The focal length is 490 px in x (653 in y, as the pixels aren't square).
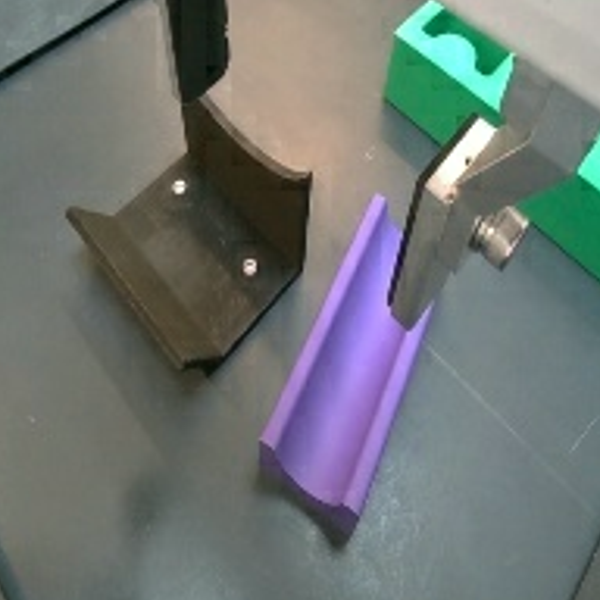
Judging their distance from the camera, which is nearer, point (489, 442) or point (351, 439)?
point (351, 439)

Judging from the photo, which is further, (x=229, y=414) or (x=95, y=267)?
(x=95, y=267)

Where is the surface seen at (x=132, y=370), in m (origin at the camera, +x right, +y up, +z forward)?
(-0.106, -0.033, 0.305)

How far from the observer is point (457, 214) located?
113 mm

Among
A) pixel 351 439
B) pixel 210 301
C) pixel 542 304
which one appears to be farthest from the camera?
pixel 542 304

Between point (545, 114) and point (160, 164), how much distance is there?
331 millimetres

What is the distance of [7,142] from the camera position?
37.6 cm

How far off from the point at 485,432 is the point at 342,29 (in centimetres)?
30.4

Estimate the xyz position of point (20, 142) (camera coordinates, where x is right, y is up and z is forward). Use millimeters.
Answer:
(-227, 96, 377)

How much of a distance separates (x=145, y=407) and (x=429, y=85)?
27.6 centimetres

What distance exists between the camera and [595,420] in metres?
0.312

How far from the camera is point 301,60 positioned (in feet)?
1.427

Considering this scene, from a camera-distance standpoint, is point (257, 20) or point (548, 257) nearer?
point (548, 257)

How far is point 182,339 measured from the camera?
28.6 cm

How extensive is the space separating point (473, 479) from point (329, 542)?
3.50 inches

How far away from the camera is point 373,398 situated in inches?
11.11

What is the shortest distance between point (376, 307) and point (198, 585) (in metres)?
0.160

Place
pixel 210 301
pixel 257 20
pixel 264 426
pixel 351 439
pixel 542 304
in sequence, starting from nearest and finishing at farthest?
pixel 351 439, pixel 264 426, pixel 210 301, pixel 542 304, pixel 257 20

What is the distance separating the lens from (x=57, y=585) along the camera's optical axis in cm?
25.4

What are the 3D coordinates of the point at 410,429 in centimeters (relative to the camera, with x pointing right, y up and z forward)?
(6.7, -5.8, 30.1)

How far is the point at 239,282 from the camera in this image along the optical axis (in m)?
0.328

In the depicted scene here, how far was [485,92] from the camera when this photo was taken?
0.356m

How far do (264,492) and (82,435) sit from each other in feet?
0.364
